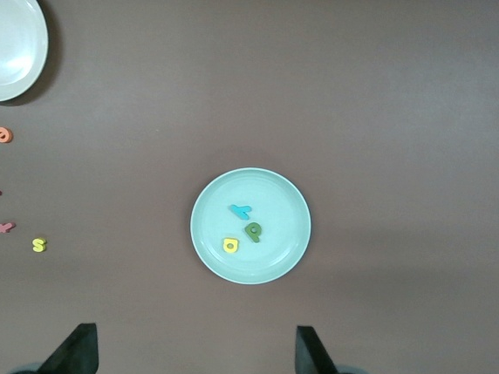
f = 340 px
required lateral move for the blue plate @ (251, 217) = Right.
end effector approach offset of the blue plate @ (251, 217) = 42cm.
